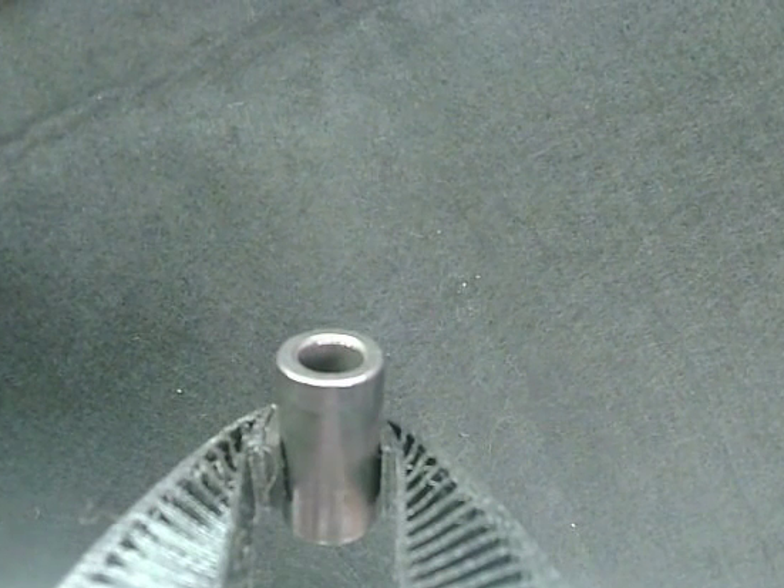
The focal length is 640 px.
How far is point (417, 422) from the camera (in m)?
0.227
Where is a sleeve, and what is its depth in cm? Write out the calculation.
Location: (330, 434)
Opposite edges: (329, 329), (329, 544)
Span in the image = 544 - 329 = 215 px
Actual span ≈ 4.3 cm
Distance from the camera = focal length × actual span / span in the image = 640 × 4.3 / 215 = 12.8 cm
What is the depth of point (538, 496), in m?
0.223
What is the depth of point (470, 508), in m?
0.101
